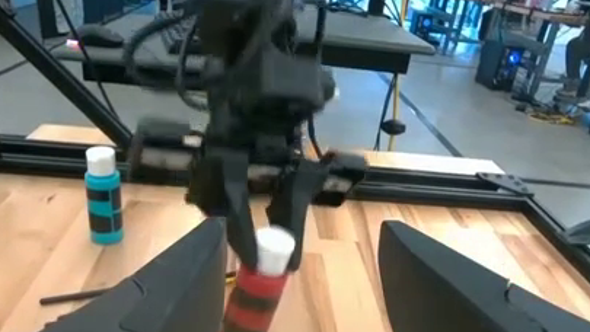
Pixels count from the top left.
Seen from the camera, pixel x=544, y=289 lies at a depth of 20 in.
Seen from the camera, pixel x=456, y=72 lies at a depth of 215 in.
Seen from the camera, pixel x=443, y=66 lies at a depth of 222 in.
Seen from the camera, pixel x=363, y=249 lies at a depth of 21 in.
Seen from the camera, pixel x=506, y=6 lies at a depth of 188 in.
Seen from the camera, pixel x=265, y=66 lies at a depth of 13 in.
